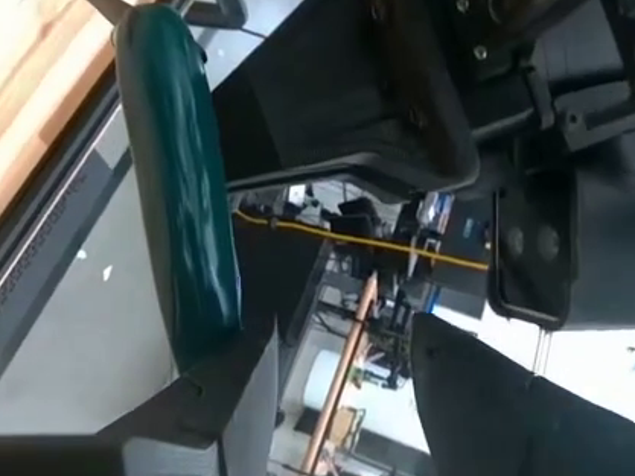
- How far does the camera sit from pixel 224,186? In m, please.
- approx. 0.104 meters
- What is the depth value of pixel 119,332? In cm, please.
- approx. 200.7 centimeters
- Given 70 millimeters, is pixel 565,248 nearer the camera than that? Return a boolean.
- false
